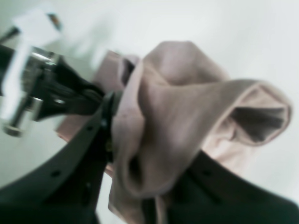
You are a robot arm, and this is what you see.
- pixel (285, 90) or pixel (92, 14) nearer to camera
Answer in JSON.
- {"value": "pixel (285, 90)"}
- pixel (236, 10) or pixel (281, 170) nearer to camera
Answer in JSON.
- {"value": "pixel (281, 170)"}
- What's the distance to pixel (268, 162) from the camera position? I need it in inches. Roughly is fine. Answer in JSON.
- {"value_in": 9}
